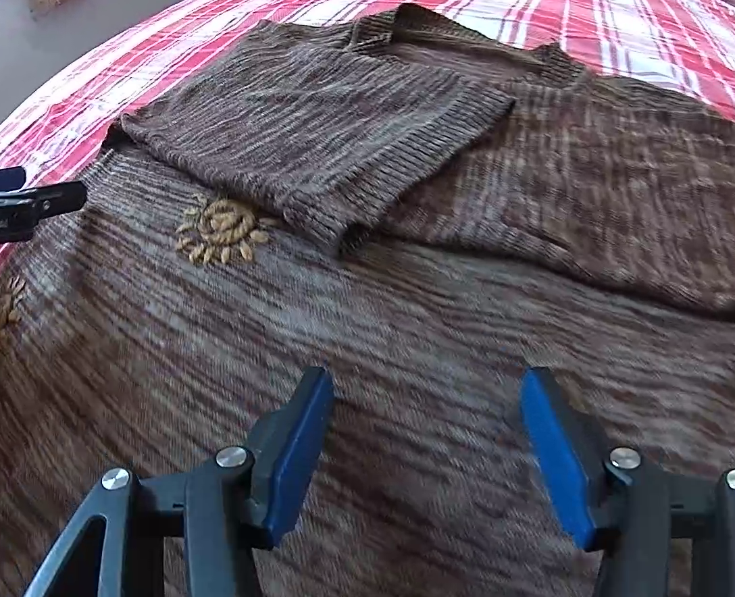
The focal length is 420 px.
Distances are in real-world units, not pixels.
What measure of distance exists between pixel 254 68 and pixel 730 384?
0.333m

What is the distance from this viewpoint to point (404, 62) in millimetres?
262

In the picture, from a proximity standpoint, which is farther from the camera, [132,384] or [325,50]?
[325,50]

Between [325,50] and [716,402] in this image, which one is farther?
[325,50]

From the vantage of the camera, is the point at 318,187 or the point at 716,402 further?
the point at 318,187

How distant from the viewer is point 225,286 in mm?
160

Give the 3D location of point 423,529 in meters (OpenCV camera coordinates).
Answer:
(0.013, 0.063, 0.100)

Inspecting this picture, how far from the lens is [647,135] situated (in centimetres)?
18.1

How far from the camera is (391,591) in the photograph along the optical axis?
3.59 inches

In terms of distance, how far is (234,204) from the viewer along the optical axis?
0.188 meters

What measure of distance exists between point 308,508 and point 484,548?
0.164 ft

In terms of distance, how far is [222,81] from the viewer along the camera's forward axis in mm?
261

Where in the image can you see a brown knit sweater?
[421,304]

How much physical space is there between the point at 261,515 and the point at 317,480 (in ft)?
0.158

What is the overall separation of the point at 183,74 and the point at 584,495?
0.424 metres

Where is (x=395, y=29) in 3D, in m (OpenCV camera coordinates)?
(0.016, -0.211, 0.277)

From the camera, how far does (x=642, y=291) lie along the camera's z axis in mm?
126

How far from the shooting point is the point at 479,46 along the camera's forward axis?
26.2cm
